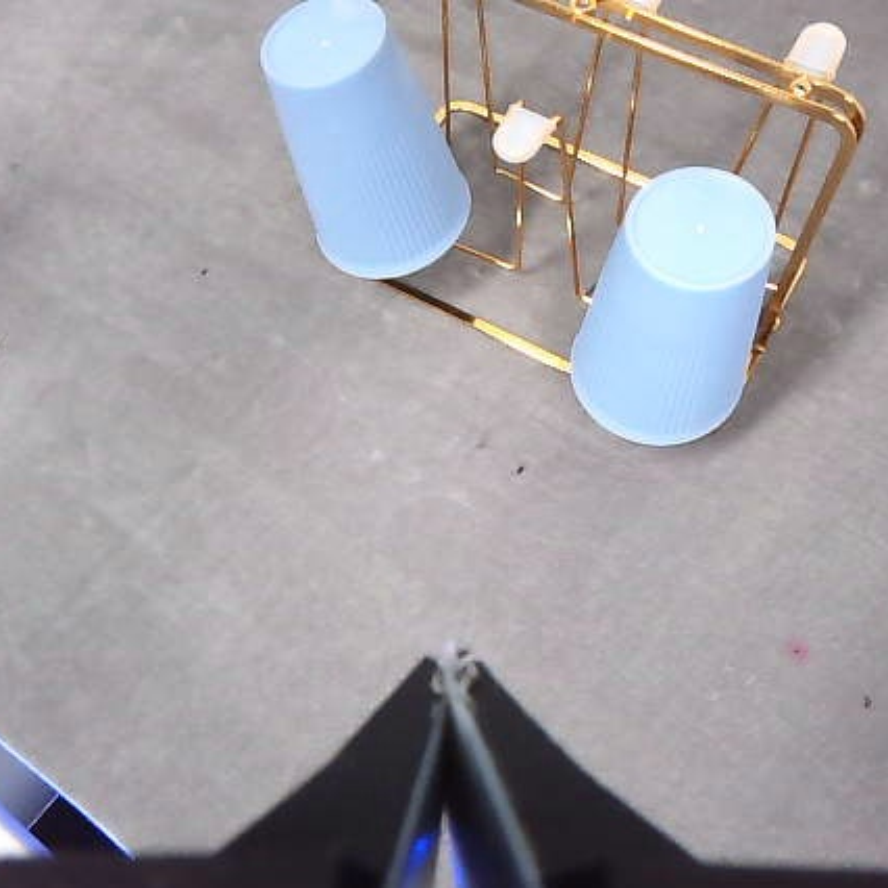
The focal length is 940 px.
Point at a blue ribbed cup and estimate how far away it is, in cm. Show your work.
Pixel: (384, 186)
Edge pixels: (295, 166), (429, 104)
Size in pixels = √((429 − 295)² + (166 − 104)²) = 148 px
Physical size ≈ 6.6 cm
Depth = focal length × physical size / size in pixels = 940 × 6.6 / 148 = 41.9 cm
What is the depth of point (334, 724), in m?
0.444
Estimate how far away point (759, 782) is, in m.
0.425
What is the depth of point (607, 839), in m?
0.084
